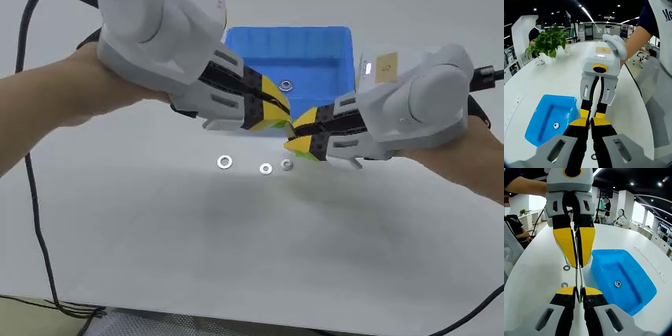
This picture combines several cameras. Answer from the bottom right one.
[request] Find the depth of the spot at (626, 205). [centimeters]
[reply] 298.5 centimeters
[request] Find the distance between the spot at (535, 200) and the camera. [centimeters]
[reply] 261.2 centimeters
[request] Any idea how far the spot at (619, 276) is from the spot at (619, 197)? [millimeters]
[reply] 4703 millimeters
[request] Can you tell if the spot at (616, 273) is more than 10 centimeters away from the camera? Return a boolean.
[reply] true
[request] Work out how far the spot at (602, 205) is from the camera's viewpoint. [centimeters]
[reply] 156.1 centimeters
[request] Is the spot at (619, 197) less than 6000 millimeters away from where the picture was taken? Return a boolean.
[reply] true
